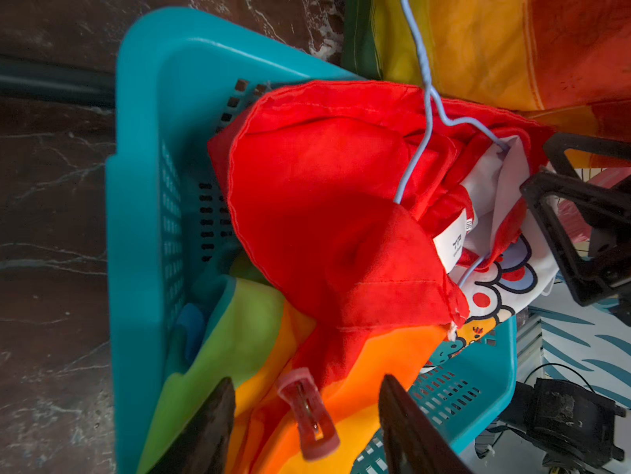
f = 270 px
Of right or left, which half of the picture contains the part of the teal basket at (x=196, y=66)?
Left
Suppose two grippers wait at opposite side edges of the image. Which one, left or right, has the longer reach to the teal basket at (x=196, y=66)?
Right
